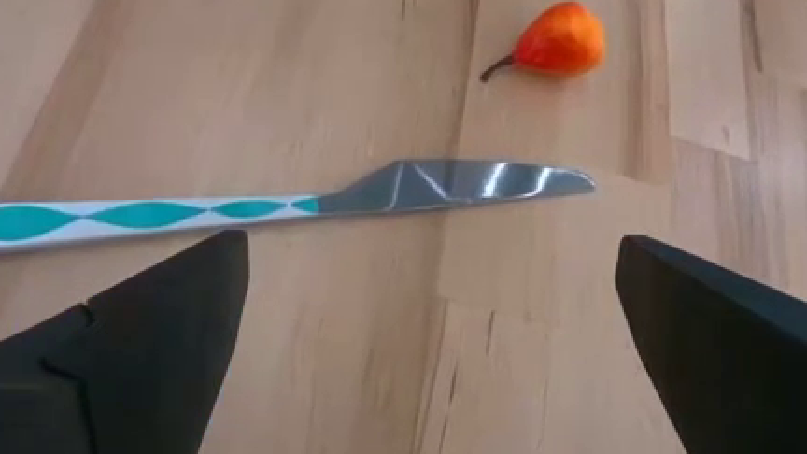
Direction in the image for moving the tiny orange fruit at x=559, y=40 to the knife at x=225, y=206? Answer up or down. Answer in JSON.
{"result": "down"}
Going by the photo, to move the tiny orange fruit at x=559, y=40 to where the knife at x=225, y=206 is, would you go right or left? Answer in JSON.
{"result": "left"}
